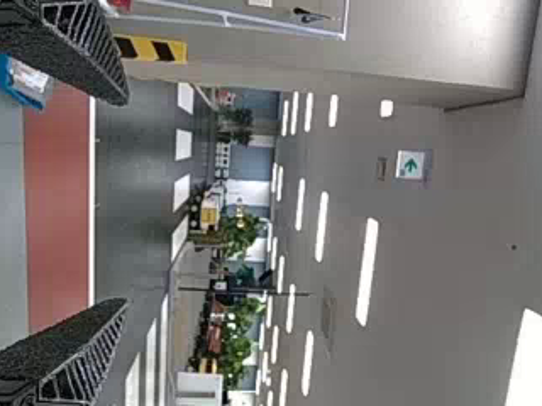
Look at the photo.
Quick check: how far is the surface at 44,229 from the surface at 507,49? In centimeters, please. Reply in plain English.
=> From the surface at 44,229 to the surface at 507,49 it is 285 centimetres.
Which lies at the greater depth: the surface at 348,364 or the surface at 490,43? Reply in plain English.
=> Between the surface at 348,364 and the surface at 490,43, the more distant from the lens is the surface at 348,364.
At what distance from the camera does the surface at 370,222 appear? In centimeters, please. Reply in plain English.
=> From the lens, the surface at 370,222 is about 425 centimetres away.
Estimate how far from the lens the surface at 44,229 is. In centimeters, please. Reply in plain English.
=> The z-distance from the camera to the surface at 44,229 is 218 centimetres.
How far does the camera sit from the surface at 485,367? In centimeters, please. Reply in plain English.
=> The camera's distance to the surface at 485,367 comes out to 222 centimetres.
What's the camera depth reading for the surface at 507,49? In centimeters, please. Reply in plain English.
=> Along the camera's viewing axis, the surface at 507,49 is 200 centimetres out.
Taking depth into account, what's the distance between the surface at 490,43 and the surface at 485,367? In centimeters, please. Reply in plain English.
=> The 3D distance between the surface at 490,43 and the surface at 485,367 comes to 192 centimetres.
